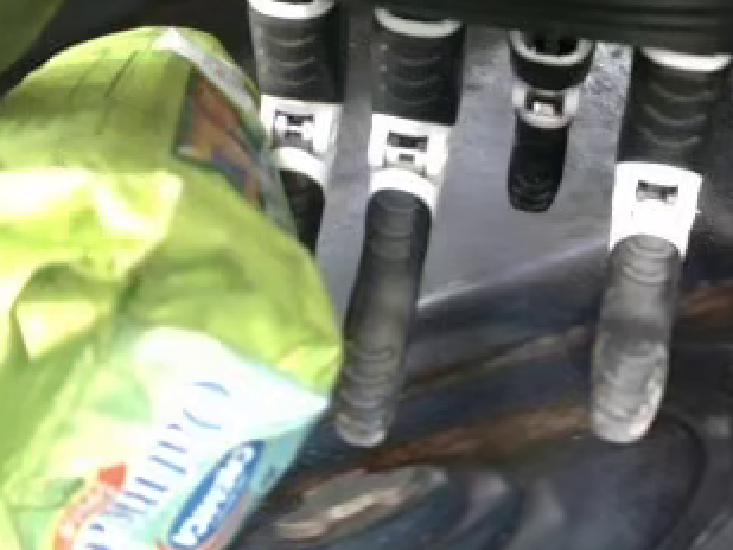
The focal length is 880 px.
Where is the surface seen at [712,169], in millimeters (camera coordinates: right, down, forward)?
(137, -42, 332)

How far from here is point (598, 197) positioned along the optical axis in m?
0.356

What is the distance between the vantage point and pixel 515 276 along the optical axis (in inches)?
14.64

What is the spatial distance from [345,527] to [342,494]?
15 millimetres

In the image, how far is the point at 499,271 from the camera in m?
0.375

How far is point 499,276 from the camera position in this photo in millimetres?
375

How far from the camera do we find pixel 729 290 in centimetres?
31.1

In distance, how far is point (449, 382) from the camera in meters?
0.352

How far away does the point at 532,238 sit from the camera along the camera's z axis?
368 millimetres

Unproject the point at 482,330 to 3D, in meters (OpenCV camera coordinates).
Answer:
(0.048, 0.024, 0.366)

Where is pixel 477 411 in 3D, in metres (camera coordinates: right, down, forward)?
(0.039, 0.049, 0.314)

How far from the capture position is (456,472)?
23.0 cm

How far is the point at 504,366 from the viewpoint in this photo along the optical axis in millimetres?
345
